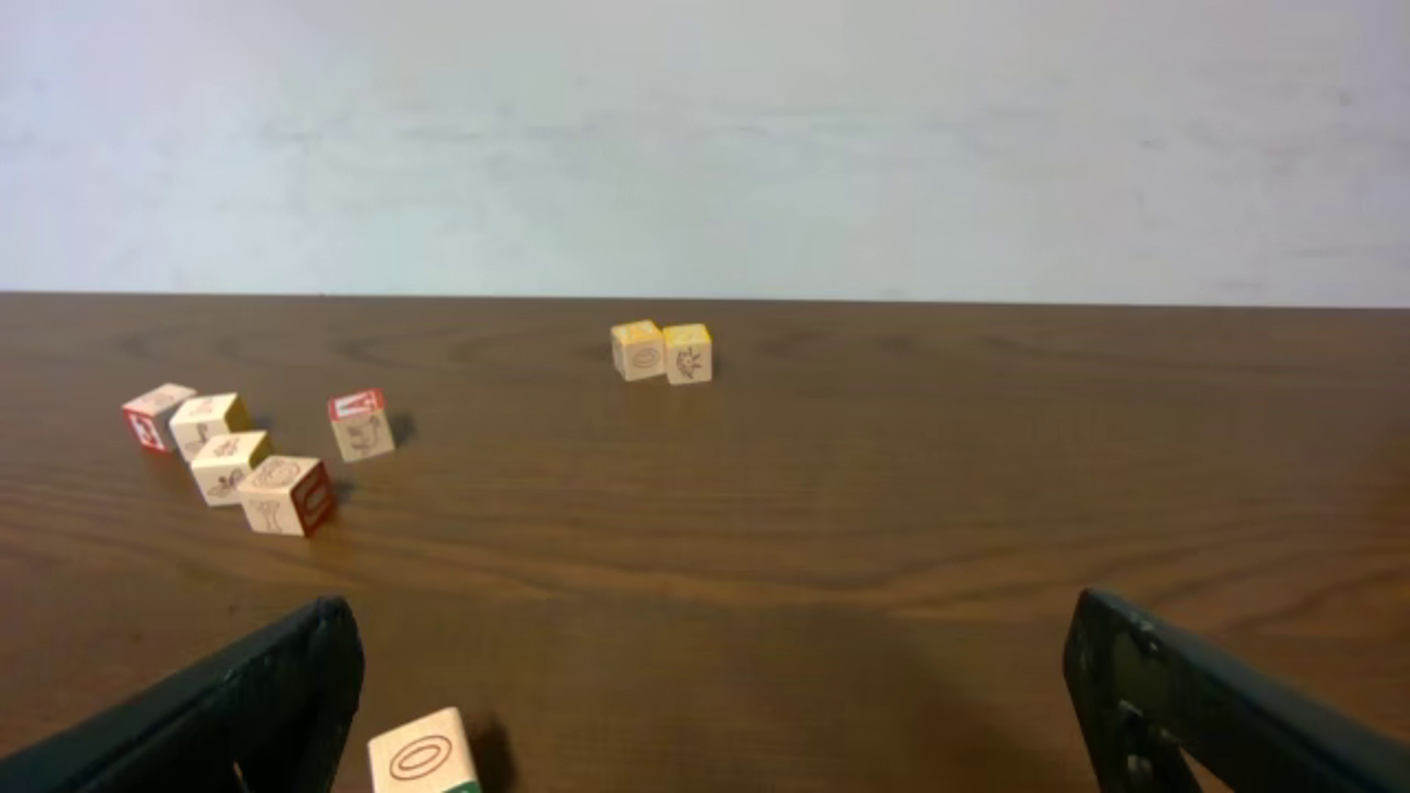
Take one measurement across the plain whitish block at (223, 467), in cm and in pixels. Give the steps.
True span ≈ 3.9 cm
Opposite edges: (205, 497), (247, 432)
Span in pixels = √((247 - 205)² + (497 - 432)²) = 77 px
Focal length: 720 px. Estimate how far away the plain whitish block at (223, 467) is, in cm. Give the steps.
Distance = focal length · true span / span in pixels = 720 · 3.9 / 77 = 36.5 cm
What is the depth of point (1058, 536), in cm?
35.0
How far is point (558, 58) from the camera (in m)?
0.518
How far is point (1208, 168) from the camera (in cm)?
50.2
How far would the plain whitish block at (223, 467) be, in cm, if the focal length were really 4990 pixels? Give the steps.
Distance = focal length · true span / span in pixels = 4990 · 3.9 / 77 = 252.7 cm
